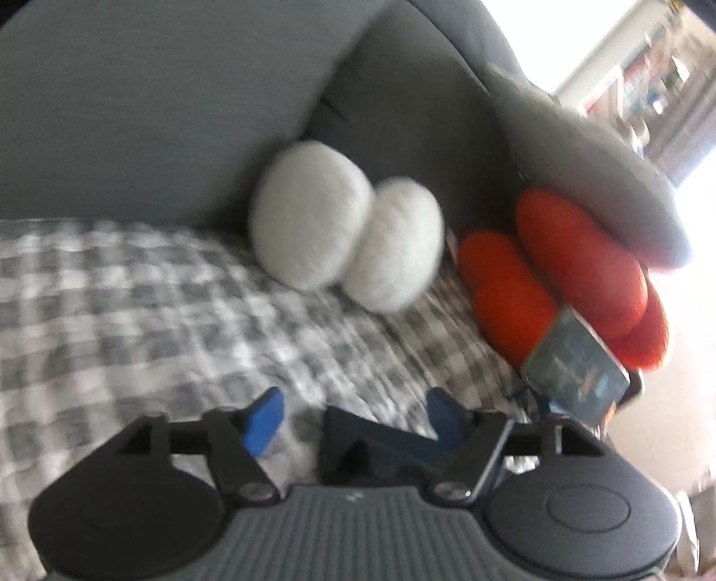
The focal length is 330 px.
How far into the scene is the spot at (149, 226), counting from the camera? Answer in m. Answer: 0.206 m
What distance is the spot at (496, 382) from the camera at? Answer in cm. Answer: 30.5 cm
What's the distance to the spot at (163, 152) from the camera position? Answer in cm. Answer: 17.5 cm
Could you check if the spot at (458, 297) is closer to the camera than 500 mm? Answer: yes
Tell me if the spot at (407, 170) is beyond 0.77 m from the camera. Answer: no
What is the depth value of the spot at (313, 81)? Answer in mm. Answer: 232 mm
